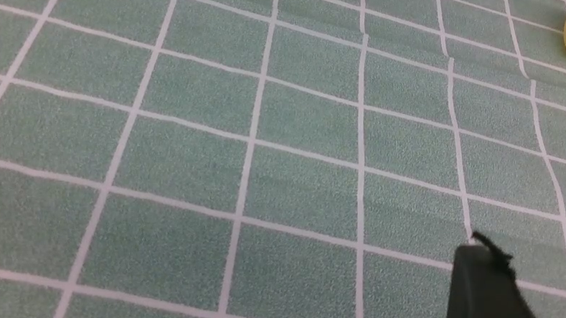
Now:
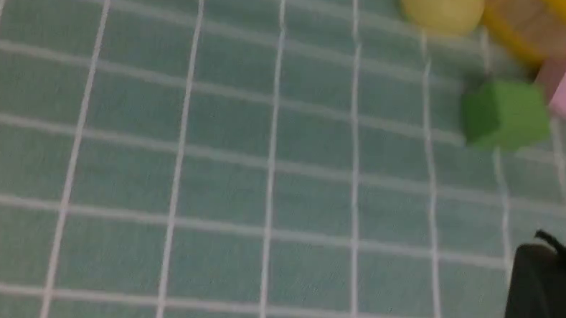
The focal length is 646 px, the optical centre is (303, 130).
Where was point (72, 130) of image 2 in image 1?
[246, 136]
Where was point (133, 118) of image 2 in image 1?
[308, 130]
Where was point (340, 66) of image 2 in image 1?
[517, 99]
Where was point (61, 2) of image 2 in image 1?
[225, 20]
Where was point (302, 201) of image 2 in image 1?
[508, 232]
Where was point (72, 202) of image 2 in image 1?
[251, 209]
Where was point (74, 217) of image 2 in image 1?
[255, 226]
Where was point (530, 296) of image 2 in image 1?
on the gripper
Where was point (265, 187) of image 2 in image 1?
[464, 213]
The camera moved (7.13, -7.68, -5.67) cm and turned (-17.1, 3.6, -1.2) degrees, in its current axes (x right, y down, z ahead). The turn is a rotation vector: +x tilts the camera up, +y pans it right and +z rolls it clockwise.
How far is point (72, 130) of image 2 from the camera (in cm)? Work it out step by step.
In image 1: (246, 136)
Lens distortion: small
Corrected for the turn = (246, 136) rotated by (17.1, -3.6, 1.2) degrees = (203, -65)
Disparity in y = -65 − 130 = -195 px
Pixels from centre = -65 − 130 = -195 px
Depth = (focal length × move down − pixels from centre × move ahead) / disparity = (646 × (-7.68) − (-195) × (-5.67)) / (-195) = (-4961.28 − 1105.65) / (-195) = -6066.93 / (-195) = 31.1 cm
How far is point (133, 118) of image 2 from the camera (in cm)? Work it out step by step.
In image 1: (308, 130)
Lens distortion: small
Corrected for the turn = (308, 130) rotated by (17.1, -3.6, 1.2) degrees = (268, -69)
Disparity in y = -69 − 118 = -187 px
Pixels from centre = -69 − 130 = -199 px
Depth = (focal length × move down − pixels from centre × move ahead) / disparity = (646 × (-7.68) − (-199) × (-5.67)) / (-187) = (-4961.28 − 1128.33) / (-187) = -6089.61 / (-187) = 32.6 cm
